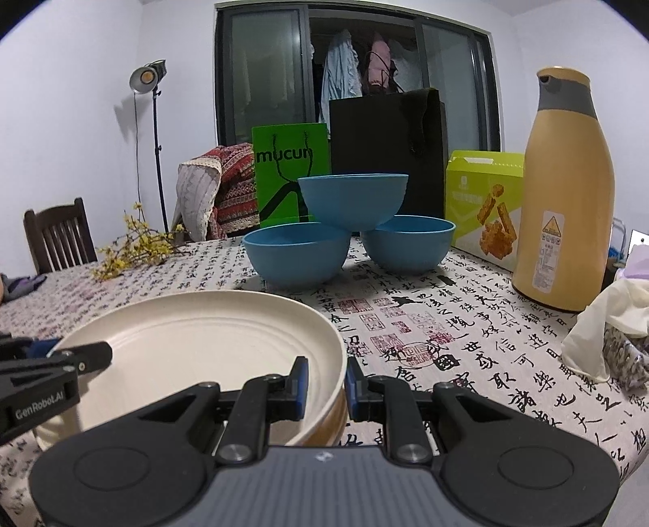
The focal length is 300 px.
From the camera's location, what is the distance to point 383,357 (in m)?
0.258

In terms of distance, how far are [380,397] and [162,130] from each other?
2.127m

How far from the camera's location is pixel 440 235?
384 millimetres

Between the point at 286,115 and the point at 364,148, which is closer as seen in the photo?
the point at 364,148

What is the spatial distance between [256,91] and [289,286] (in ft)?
6.905

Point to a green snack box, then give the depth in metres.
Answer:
(483, 207), 0.470 metres

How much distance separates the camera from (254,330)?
207mm

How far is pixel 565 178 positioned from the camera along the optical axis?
252mm

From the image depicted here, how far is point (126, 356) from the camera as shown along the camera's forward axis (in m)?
0.175

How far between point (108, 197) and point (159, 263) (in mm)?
1268

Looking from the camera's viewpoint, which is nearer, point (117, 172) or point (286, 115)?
point (117, 172)

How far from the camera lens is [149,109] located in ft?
4.765

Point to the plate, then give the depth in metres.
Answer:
[195,345], 0.196 metres

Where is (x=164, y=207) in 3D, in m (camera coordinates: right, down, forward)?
(-1.050, -0.553, 1.708)

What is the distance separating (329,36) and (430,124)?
2.656m

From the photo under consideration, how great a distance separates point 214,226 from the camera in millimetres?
1028

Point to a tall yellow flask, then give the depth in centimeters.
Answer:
(564, 195), 25.8 centimeters

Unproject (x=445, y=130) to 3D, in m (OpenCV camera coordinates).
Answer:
(0.260, -0.352, 0.548)

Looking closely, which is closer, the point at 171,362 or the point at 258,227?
the point at 171,362

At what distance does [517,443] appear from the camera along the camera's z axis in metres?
0.051
